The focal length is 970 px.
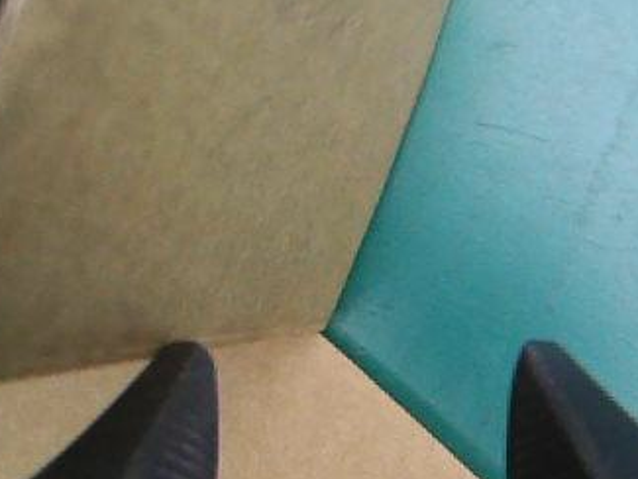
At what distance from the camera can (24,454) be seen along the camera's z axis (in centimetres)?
26.0

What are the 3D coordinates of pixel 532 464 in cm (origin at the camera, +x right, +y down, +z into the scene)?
(2.3, 2.4, 10.8)

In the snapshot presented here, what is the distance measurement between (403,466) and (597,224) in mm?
76

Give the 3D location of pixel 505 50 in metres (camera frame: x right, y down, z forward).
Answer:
(0.047, -0.048, 0.240)

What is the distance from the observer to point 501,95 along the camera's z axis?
0.788 feet

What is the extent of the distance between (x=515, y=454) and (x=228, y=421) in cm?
14.4

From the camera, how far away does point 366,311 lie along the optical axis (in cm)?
24.7

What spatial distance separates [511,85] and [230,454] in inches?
4.60

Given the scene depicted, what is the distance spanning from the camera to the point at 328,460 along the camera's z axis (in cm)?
24.7

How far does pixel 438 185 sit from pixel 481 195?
0.036ft

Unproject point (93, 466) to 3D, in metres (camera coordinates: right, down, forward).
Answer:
(-0.020, 0.020, 0.091)

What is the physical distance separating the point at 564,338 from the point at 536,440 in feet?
0.45

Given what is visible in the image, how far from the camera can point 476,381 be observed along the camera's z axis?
24.3cm

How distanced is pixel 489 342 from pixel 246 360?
6.1 cm

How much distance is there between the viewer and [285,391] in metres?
0.25

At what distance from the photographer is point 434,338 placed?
9.62 inches

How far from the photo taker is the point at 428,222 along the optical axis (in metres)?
0.24

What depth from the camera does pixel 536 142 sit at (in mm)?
239
